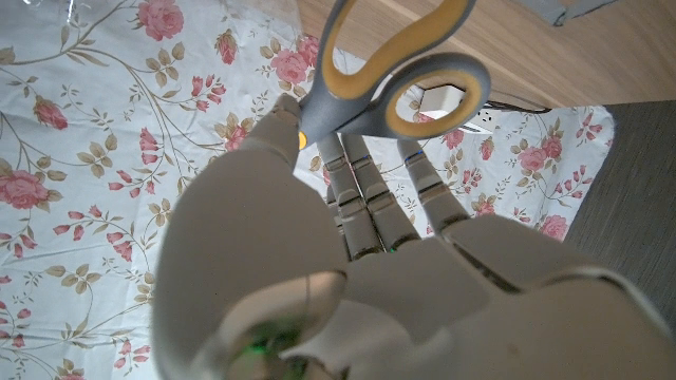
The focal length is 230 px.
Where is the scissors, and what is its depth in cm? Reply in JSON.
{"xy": [339, 109], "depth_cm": 12.8}
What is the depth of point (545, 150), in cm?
55.2
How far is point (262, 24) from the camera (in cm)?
40.6
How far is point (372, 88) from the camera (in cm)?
11.6
